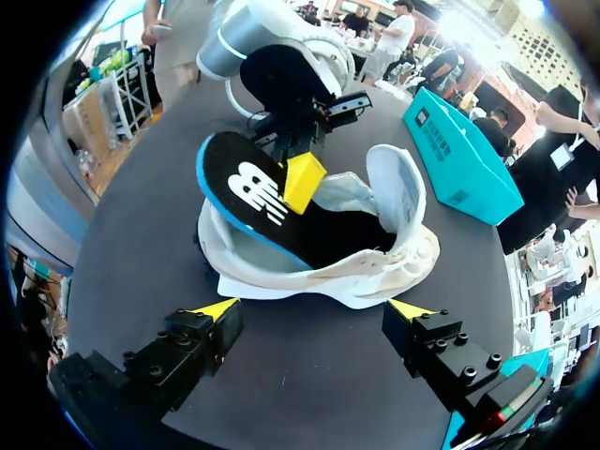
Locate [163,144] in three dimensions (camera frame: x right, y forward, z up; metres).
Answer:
(-0.273, 0.256, 0.156)

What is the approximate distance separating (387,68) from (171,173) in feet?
9.981

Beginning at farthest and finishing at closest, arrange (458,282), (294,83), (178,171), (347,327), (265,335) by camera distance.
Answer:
(458,282)
(178,171)
(347,327)
(265,335)
(294,83)

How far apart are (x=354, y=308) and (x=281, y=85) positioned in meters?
0.254

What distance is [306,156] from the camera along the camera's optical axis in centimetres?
13.4

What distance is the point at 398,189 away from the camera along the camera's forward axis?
134 millimetres

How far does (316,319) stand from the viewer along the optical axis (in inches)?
8.12

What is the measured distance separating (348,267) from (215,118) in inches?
14.93

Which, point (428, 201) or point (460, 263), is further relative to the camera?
point (428, 201)

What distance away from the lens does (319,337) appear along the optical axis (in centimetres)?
19.7

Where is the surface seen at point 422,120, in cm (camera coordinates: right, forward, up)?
(30.5, 43.0, 31.0)

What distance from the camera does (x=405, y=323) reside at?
0.247ft

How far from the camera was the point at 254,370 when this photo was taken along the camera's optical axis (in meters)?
0.163

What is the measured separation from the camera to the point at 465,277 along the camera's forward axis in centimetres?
29.6

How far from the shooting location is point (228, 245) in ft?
0.408

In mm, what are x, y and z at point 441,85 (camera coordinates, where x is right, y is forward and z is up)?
(2778, 2737, 3164)

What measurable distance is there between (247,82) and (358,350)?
309 mm

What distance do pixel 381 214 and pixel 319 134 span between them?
0.284ft

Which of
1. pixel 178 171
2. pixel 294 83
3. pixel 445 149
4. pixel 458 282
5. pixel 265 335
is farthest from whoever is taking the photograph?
pixel 445 149

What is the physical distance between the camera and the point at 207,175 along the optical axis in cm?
8.3

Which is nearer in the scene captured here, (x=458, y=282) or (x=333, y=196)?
(x=333, y=196)

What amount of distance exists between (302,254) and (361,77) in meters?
2.595
